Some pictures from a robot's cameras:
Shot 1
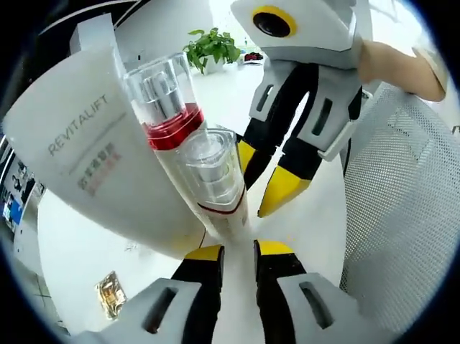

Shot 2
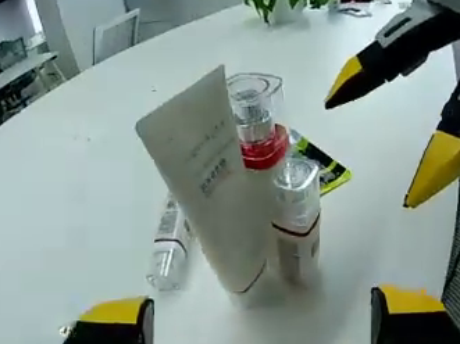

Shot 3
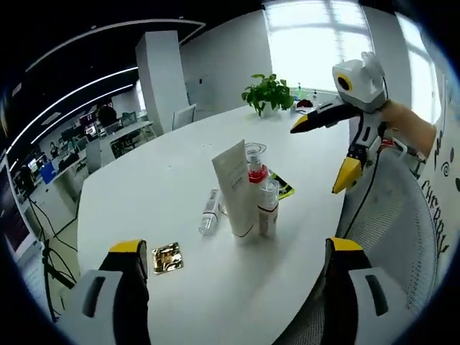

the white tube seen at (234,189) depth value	0.19 metres.
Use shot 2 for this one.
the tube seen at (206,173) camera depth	0.14 metres.
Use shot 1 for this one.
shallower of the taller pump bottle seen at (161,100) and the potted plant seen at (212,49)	The taller pump bottle.
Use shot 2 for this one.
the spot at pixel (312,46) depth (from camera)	0.71 metres.
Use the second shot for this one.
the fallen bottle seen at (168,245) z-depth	0.27 metres.
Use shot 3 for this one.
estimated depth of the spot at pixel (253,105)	1.07 metres.
